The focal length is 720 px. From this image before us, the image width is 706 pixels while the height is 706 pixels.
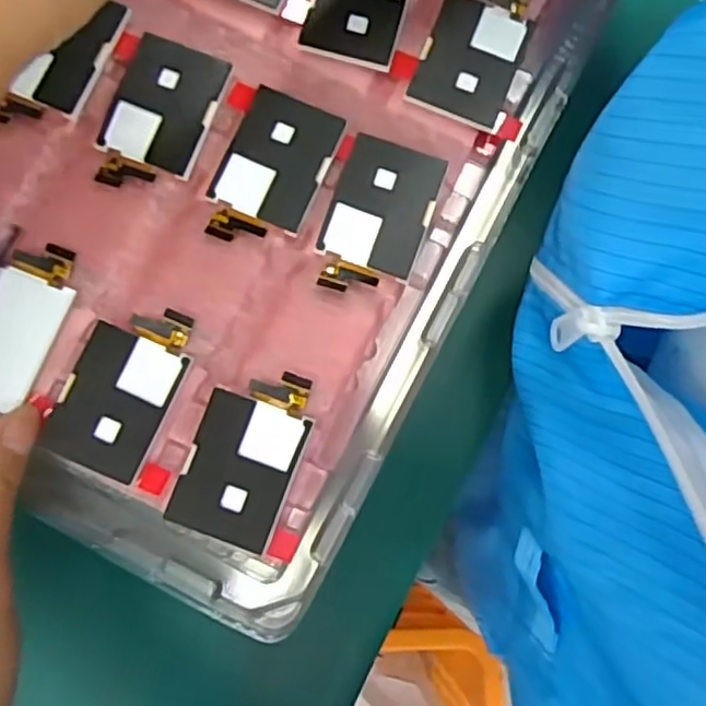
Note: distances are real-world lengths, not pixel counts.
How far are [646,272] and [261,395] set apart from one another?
125mm

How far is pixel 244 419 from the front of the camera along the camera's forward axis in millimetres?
240

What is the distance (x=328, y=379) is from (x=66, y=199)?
0.373ft

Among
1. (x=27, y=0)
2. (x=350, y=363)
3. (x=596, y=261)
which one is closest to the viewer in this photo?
(x=27, y=0)

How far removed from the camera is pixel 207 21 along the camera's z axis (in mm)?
270

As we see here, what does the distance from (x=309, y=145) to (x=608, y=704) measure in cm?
20.7

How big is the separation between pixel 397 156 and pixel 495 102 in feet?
0.140

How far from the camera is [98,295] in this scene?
0.251 m

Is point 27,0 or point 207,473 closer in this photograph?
point 27,0

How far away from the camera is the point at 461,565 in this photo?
0.428m

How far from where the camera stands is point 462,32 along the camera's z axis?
26.7cm

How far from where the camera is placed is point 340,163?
262 millimetres

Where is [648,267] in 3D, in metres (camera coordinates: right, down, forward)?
(0.084, -0.024, 0.205)

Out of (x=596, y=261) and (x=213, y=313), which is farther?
(x=213, y=313)

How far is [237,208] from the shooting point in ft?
0.829

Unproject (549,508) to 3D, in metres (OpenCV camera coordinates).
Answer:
(0.071, 0.056, 0.262)

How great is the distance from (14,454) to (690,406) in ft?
0.669

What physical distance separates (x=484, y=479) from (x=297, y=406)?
0.181m

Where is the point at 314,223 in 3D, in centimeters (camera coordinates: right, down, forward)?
(-1.4, -4.6, 25.8)

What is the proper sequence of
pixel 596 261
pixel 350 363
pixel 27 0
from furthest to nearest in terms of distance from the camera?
pixel 350 363, pixel 596 261, pixel 27 0

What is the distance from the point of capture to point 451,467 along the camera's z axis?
1.265 ft

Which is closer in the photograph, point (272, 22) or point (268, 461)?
point (268, 461)

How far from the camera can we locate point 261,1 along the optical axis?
268 mm
